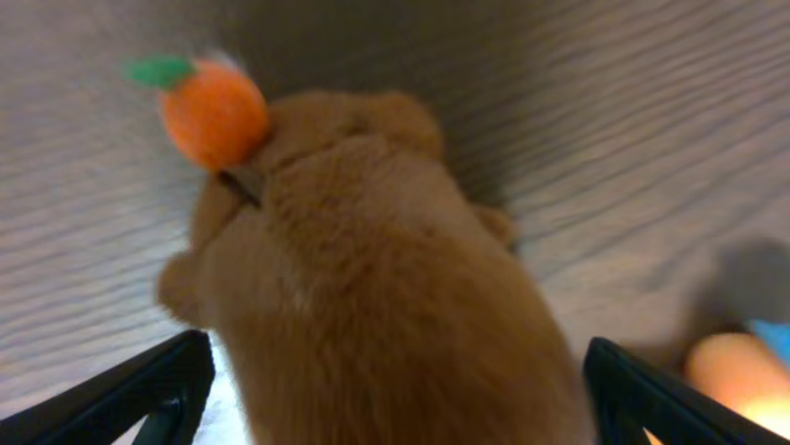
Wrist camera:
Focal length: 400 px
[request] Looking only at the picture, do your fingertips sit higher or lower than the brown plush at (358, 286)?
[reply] Lower.
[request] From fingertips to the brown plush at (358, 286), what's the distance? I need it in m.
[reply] 0.027 m.
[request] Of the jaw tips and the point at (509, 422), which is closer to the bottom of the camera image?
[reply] The point at (509, 422).
